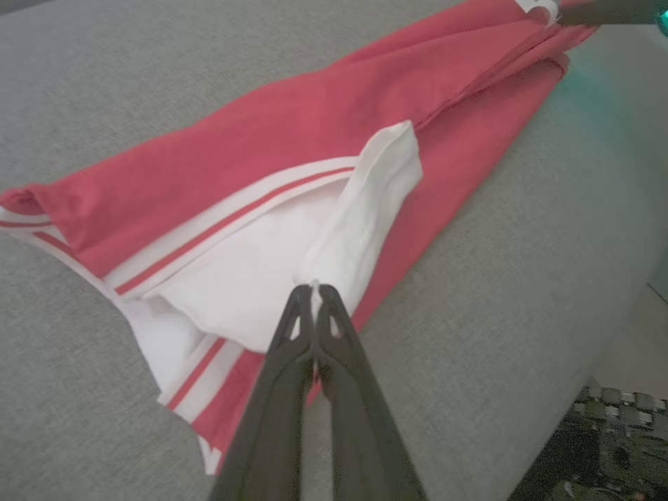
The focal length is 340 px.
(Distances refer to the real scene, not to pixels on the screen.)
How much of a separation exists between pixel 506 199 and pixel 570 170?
84mm

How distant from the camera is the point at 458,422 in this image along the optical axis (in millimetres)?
184

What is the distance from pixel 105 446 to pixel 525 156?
0.322 metres

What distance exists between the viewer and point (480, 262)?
0.728ft

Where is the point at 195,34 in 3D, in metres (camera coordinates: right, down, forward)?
(-0.102, -0.161, 0.249)

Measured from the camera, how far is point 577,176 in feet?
0.938

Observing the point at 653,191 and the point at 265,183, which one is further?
the point at 653,191

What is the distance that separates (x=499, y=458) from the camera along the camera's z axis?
0.188m

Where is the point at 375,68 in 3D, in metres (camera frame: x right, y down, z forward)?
(0.025, -0.110, 0.210)

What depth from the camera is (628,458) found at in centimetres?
38.7

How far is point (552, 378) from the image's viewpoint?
0.218 meters

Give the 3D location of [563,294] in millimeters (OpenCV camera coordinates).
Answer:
(158, 31, 240)

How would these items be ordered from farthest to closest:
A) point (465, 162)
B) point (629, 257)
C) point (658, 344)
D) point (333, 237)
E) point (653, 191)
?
point (658, 344) → point (653, 191) → point (629, 257) → point (465, 162) → point (333, 237)

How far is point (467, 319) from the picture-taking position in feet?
0.672

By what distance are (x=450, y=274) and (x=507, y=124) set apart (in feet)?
0.440

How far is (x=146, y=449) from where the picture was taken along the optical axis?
0.444 feet

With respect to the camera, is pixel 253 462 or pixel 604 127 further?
pixel 604 127

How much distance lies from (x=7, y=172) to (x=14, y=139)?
0.080 ft

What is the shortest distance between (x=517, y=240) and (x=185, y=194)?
213mm

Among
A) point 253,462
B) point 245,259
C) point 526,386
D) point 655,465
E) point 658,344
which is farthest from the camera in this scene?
point 658,344

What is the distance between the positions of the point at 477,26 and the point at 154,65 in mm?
236

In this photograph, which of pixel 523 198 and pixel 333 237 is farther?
pixel 523 198

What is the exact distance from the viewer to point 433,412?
180 millimetres
